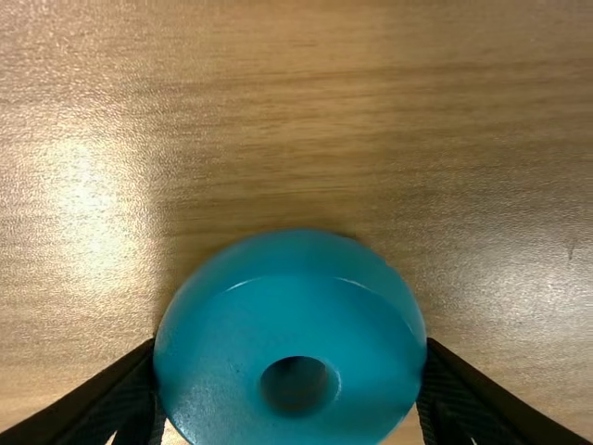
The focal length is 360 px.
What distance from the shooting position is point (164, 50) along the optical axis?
0.230 ft

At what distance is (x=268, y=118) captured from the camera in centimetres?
7.6

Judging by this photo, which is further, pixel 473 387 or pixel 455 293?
pixel 455 293

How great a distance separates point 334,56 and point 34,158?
6.6 centimetres

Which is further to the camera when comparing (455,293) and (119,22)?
(455,293)

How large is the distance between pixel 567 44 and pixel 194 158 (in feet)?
0.275

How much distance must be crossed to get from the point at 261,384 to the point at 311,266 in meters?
0.029

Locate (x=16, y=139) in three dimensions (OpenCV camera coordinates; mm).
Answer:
(-57, -18, 74)

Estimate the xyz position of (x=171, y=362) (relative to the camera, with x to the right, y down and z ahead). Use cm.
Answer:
(-2.5, 2.9, 7.4)

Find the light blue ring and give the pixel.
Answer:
[306, 324]

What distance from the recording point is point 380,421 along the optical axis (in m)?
0.081

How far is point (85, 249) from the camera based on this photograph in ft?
0.275

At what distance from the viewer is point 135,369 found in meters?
0.073

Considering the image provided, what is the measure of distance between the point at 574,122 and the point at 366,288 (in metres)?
0.064

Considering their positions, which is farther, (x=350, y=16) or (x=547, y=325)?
(x=547, y=325)

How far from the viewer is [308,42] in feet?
0.235

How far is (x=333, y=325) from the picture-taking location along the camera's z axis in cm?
7.3

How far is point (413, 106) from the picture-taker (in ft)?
0.257
